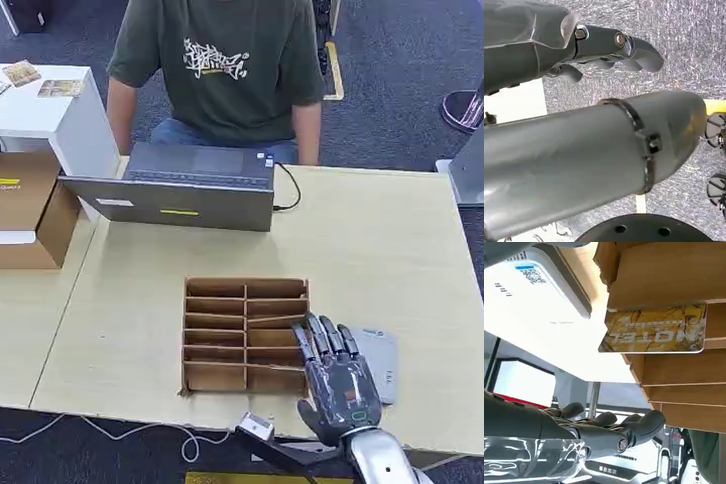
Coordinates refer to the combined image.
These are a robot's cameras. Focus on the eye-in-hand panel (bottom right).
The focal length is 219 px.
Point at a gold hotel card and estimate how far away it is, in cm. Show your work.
Position in the image: (655, 329)
Opposite edges: (607, 332), (705, 327)
Size in pixels = sqrt((705 - 607)^2 + (332 - 327)^2) = 98 px
Real size: about 5.5 cm
Depth = focal length * real size / size in pixels = 219 * 5.5 / 98 = 12.3 cm
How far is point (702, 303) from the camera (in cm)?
12.1
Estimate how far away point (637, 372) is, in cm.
19.9
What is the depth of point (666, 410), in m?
0.240
